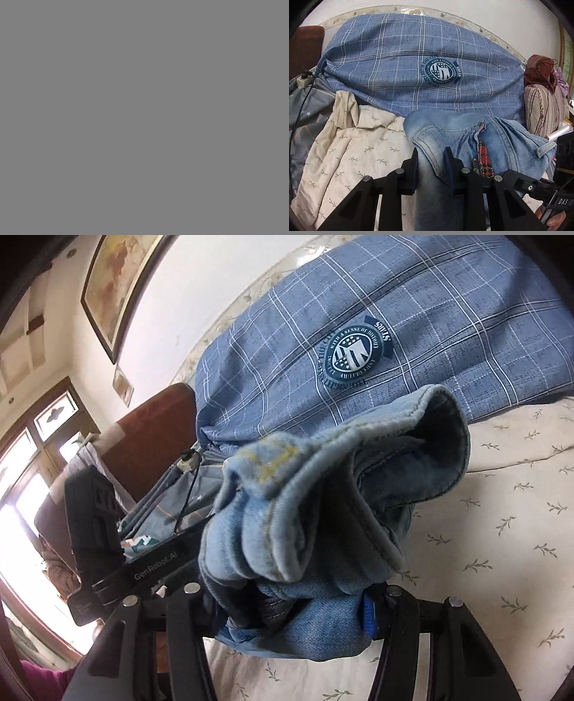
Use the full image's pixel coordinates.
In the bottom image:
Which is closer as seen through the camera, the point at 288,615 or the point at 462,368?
the point at 288,615

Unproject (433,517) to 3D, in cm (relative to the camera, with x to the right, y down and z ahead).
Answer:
(14.8, 3.0, 19.2)

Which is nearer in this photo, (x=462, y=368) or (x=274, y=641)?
(x=274, y=641)

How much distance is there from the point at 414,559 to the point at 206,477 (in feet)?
1.74

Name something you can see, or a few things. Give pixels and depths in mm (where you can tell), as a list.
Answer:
- pants (323,507)
- brown headboard (150,435): 816 mm

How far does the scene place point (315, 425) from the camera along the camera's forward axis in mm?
432

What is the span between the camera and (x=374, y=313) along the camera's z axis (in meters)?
0.28

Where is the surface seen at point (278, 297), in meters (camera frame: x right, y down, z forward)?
(-0.029, -0.429, 0.360)

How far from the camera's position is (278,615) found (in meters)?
0.09

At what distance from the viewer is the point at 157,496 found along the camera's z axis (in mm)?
554

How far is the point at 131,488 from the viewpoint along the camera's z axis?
722mm

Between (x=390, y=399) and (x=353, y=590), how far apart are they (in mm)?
335

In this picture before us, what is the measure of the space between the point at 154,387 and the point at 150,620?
4.975 feet

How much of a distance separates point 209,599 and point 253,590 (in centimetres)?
2.0

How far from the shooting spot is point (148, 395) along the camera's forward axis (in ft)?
3.97

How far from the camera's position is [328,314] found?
32.1 centimetres

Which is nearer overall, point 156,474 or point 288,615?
point 288,615

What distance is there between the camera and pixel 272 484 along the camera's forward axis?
64 mm
